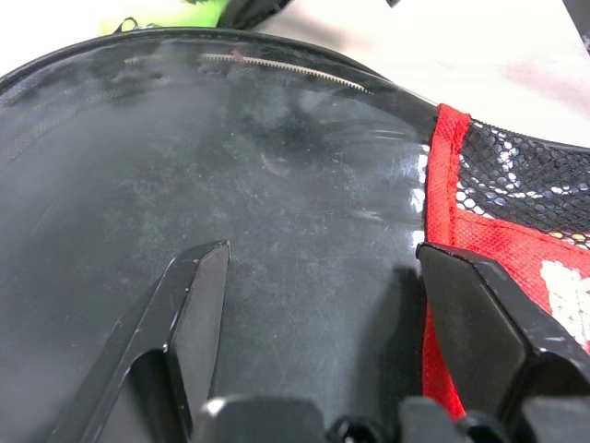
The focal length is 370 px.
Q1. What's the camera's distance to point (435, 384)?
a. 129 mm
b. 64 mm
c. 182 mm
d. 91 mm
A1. d

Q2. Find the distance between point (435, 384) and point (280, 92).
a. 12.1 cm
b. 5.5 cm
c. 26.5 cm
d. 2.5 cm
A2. a

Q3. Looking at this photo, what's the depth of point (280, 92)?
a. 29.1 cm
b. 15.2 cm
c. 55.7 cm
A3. b

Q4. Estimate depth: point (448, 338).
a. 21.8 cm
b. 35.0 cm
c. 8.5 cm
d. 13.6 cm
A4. c

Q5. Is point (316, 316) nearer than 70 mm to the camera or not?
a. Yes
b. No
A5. b

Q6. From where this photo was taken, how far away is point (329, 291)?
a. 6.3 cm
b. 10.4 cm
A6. b

